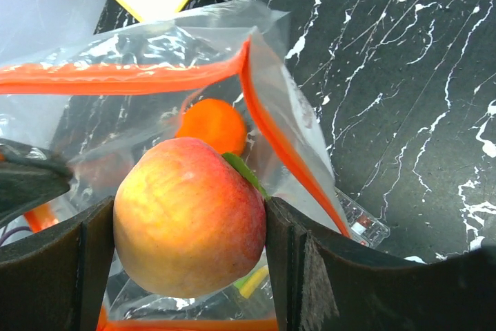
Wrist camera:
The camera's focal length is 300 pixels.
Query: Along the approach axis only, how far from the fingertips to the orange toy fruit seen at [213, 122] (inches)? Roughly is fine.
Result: It's 5 inches.
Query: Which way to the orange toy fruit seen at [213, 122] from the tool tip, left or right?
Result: It's right for the orange toy fruit seen at [213, 122].
